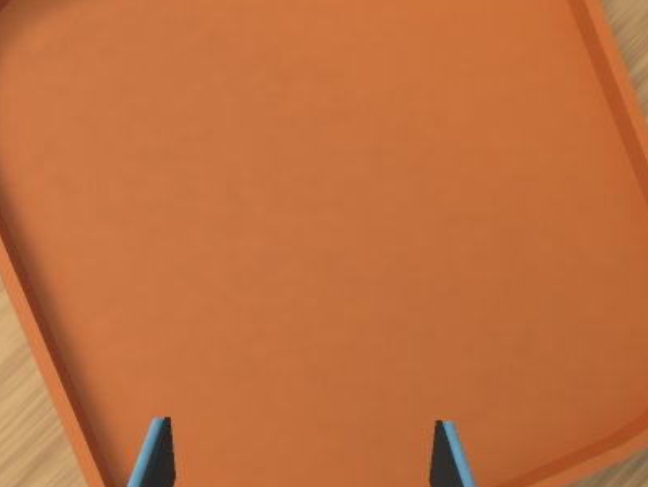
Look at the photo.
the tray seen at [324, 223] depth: 239mm.
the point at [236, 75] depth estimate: 236mm.
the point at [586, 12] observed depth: 241mm.
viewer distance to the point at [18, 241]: 227mm.
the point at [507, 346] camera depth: 246mm.
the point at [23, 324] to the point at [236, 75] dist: 128mm.
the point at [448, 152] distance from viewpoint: 244mm.
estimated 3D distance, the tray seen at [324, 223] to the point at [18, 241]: 122mm.
